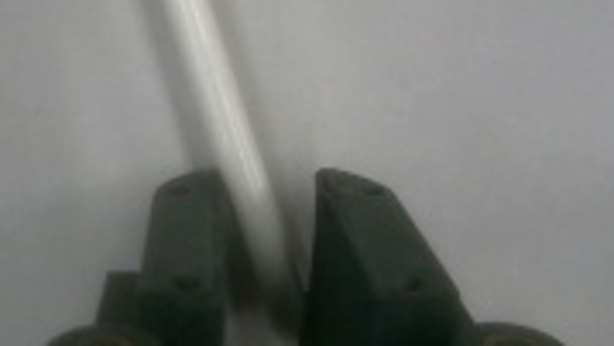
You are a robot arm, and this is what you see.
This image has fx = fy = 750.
[INFO] depth of point column 310, row 5: 0.111 m.
[INFO] depth reading for point column 262, row 35: 0.110 m.
[INFO] point column 516, row 35 range from camera: 0.120 m.
[INFO] point column 320, row 303–point column 262, row 35 distance: 0.042 m.
[INFO] farther one between point column 519, row 77 and point column 310, row 306: Point column 519, row 77.
